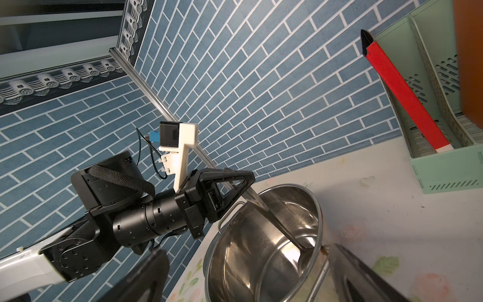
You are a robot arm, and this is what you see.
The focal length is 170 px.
(1) Does the steel pot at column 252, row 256 lie left or right of the jaws?
a. right
b. left
Solution: a
(2) Approach-axis distance from fingertips to the steel pot, please.
a. 5.9 cm
b. 45.8 cm
c. 11.6 cm
d. 23.1 cm
Solution: d
